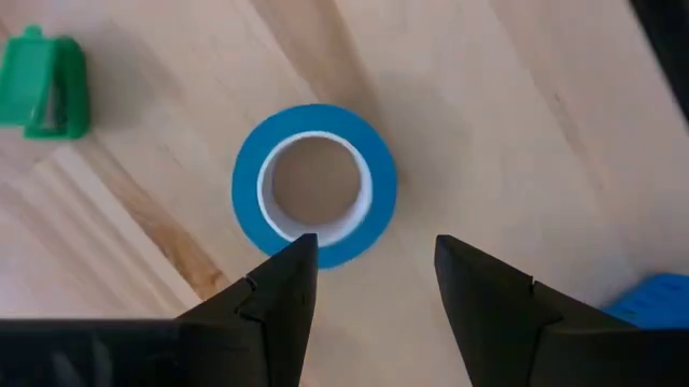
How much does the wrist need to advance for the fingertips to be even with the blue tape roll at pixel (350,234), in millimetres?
25
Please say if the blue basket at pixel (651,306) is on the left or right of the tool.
right
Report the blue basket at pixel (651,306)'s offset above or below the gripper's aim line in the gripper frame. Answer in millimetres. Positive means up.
-43
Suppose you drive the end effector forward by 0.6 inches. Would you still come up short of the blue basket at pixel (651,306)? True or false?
true
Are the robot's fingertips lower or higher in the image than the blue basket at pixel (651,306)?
higher
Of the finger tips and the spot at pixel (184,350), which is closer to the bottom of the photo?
the spot at pixel (184,350)
